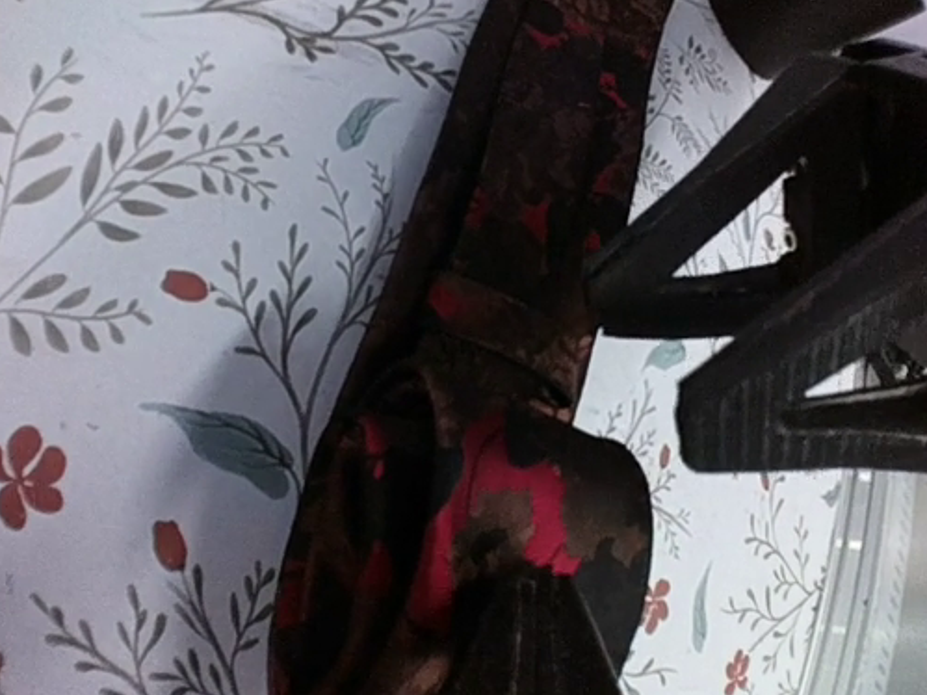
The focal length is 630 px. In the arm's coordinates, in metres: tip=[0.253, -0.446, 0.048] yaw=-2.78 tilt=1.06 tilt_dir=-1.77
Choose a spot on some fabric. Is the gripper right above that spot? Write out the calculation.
Fabric: at (452, 476)
Going straight down, the gripper lands at: (396, 576)
Error right in the picture: about -0.017 m (measured parallel to the ground, though from here the point appears right of the landing spot)
Error up in the picture: about 0.019 m
Picture right, in the arm's axes = (cos(yaw), sin(yaw)) = (cos(-2.78), sin(-2.78)) = (-0.935, -0.354)
Picture up, in the arm's axes = (-sin(yaw), cos(yaw)) = (0.354, -0.935)
Move = error right * picture right + error up * picture up = -0.017 * (-0.935, -0.354) + 0.019 * (0.354, -0.935) = (0.023, -0.012) m
New position = tip + move = (0.253, -0.446) + (0.023, -0.012) = (0.276, -0.458) m
Distance to move = sqrt(0.023^2 + (-0.012)^2) = 0.026 m
Lined up (within 0.02 m)? 0.026 >= 0.02, so no
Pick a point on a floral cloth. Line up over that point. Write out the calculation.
Floral cloth: at (208, 36)
Going straight down, the gripper lands at: (396, 576)
Error right in the picture: about -0.063 m
Error up in the picture: about 0.110 m
Picture right, in the arm's axes = (cos(yaw), sin(yaw)) = (cos(-2.78), sin(-2.78)) = (-0.935, -0.354)
Picture up, in the arm's axes = (-sin(yaw), cos(yaw)) = (0.354, -0.935)
Move = error right * picture right + error up * picture up = -0.063 * (-0.935, -0.354) + 0.110 * (0.354, -0.935) = (0.098, -0.081) m
New position = tip + move = (0.253, -0.446) + (0.098, -0.081) = (0.351, -0.527) m
Distance to move = sqrt(0.098^2 + (-0.081)^2) = 0.127 m
Lined up to begin with (within 0.02 m)? 0.127 >= 0.02, so no
